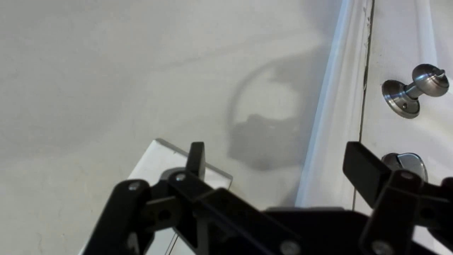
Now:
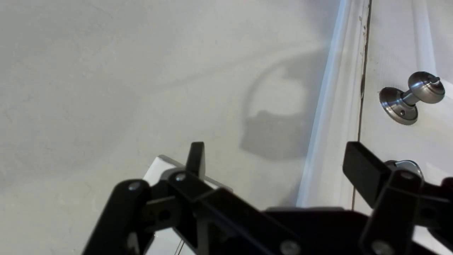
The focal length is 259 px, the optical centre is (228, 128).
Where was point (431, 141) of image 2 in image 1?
[433, 136]
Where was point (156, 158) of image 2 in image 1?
[153, 141]
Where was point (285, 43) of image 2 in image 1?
[288, 31]
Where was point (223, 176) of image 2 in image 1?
[223, 163]
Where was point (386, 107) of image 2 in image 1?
[389, 99]
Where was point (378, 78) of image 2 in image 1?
[381, 70]
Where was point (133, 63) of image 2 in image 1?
[130, 43]
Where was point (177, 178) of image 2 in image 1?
on the gripper
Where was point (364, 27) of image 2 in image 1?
[368, 18]
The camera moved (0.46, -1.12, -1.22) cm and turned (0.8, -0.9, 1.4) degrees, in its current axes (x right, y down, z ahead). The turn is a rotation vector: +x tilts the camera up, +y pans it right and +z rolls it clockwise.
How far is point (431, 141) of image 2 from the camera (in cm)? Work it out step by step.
Same point in image 1: (433, 136)
Lens distortion: small
Without the rotation = (433, 136) rotated by (-0.8, 0.9, -1.4) degrees = (440, 135)
Parallax in x = 440 − 431 = 9 px, too small to triangulate
Depth ≈ 41.3 cm
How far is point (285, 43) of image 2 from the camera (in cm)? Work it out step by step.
Same point in image 1: (288, 31)
Lens distortion: small
Without the rotation = (288, 31) rotated by (-0.8, 0.9, -1.4) degrees = (290, 33)
Parallax in y = 33 − 43 = -10 px
Pixels from centre = 33 − 128 = -95 px
Depth = (focal length × move down − pixels from centre × move ahead) ÷ parallax = (259 × (-1.12) − (-95) × (-1.22)) ÷ (-10) = (-290.08 − 115.9) ÷ (-10) = -405.98 ÷ (-10) = 40.6 cm
